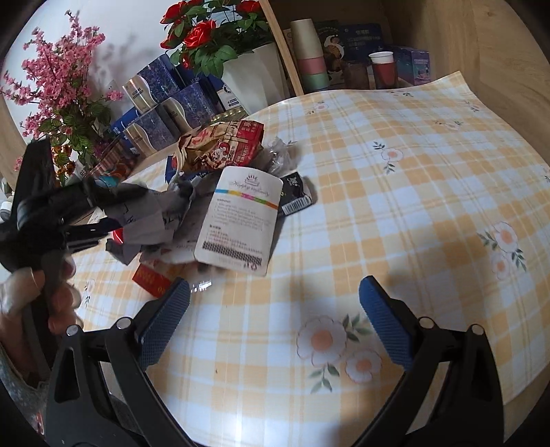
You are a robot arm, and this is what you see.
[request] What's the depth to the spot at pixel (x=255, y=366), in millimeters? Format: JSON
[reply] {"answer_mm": 140}
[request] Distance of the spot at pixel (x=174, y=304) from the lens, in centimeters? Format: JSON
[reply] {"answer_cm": 8.8}
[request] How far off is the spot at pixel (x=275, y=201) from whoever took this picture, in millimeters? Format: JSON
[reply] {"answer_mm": 224}
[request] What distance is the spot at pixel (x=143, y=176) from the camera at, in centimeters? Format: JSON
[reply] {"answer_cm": 50.7}
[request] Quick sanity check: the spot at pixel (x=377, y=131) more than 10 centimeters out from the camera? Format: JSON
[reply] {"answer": true}
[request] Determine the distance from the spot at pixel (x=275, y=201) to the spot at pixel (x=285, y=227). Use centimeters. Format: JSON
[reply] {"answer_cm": 2.9}
